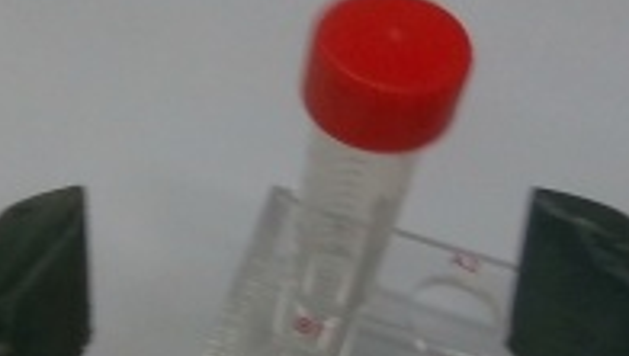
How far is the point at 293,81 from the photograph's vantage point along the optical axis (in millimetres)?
266

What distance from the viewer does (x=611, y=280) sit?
0.084 m

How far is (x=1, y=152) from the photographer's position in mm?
229

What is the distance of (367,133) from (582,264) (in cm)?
3.1

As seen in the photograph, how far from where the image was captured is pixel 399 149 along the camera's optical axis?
91 mm

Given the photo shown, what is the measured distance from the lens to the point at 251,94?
0.852 feet

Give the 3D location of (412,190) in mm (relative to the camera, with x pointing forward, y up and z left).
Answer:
(240, -4, -32)

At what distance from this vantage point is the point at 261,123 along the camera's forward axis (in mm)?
251

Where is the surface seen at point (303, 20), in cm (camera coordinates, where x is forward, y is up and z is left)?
(28.9, 6.4, 0.5)

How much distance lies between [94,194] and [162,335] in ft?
0.184

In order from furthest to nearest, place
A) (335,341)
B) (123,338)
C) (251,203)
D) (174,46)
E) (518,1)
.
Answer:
1. (518,1)
2. (174,46)
3. (251,203)
4. (123,338)
5. (335,341)

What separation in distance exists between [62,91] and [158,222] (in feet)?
0.230

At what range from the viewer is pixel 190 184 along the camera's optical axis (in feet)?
0.756

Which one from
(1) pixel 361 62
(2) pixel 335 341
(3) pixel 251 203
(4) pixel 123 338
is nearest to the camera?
(1) pixel 361 62

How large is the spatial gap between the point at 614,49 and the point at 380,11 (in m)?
0.236

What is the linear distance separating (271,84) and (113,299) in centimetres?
10.4

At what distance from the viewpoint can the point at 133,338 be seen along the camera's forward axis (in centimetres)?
19.4

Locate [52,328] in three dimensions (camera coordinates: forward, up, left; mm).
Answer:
(75, -17, 29)

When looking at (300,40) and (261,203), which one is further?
(300,40)

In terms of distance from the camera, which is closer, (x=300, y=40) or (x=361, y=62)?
(x=361, y=62)

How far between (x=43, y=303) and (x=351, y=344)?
2.70 inches

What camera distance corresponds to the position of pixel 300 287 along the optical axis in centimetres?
13.0

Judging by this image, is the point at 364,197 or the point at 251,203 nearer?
the point at 364,197
